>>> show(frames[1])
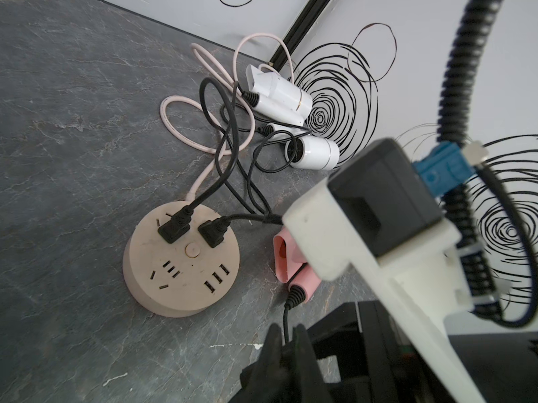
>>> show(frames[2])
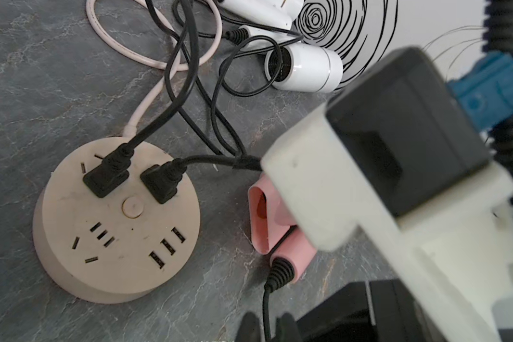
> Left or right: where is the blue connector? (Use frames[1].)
right
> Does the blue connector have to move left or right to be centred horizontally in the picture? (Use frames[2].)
left
